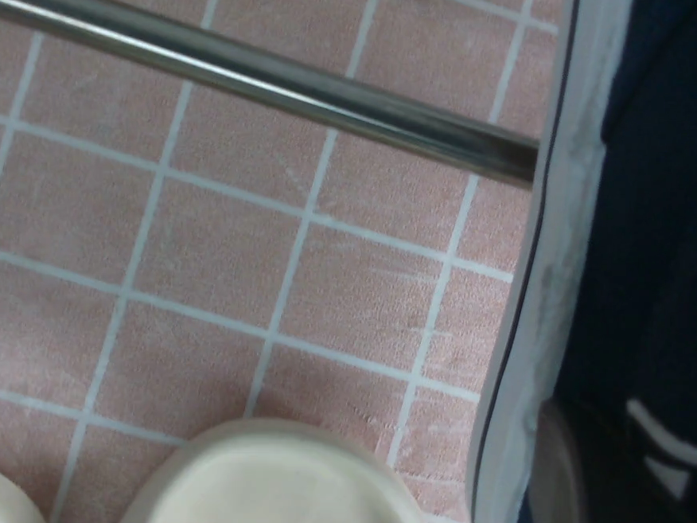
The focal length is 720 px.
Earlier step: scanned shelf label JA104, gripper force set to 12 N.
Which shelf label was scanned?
The scanned shelf label was JA104.

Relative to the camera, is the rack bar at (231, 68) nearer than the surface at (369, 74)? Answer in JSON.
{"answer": true}

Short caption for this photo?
Metal bar over pink tiles

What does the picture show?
A shiny metal bar crosses above a pink surface with pale grid lines, with rounded off-white objects at the bottom and a pale edge beside a dark area on the right.

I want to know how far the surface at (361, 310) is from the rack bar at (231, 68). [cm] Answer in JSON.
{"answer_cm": 9.8}

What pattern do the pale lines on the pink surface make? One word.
Grid

